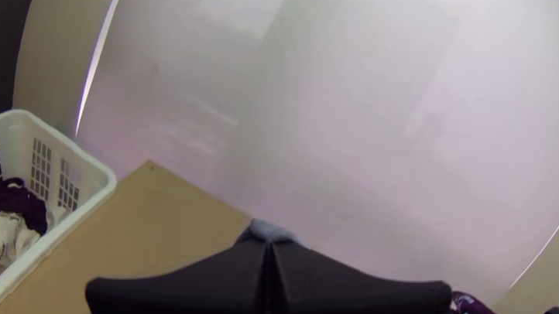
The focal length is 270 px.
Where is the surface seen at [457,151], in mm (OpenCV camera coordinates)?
(507, -24, 641)

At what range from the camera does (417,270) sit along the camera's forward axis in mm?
779

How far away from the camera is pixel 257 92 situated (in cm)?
64.7

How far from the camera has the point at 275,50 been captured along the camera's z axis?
2.001 feet

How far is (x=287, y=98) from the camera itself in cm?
64.6

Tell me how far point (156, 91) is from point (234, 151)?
0.927 ft

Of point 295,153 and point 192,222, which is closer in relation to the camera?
point 192,222

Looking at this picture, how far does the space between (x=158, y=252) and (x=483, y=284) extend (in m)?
1.196

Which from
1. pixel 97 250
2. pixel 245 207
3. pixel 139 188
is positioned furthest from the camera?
pixel 245 207

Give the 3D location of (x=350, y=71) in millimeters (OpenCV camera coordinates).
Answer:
(172, -208, 610)

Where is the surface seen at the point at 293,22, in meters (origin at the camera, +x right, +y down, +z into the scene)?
(0.035, -0.322, 0.584)

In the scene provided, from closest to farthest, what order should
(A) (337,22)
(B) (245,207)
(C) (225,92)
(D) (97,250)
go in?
1. (D) (97,250)
2. (A) (337,22)
3. (C) (225,92)
4. (B) (245,207)

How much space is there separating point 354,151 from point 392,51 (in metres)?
0.276

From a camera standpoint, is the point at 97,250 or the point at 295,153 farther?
the point at 295,153

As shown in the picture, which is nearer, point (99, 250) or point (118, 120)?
point (99, 250)

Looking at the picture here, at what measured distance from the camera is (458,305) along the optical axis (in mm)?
491

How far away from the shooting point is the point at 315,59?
60.8cm

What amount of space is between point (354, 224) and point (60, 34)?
1.191 meters

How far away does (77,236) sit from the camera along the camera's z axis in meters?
0.315

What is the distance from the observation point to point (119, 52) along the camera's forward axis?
64.5 cm

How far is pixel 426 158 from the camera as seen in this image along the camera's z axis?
0.658m

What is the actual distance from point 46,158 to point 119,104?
0.971 ft

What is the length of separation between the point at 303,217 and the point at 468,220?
1.838 ft
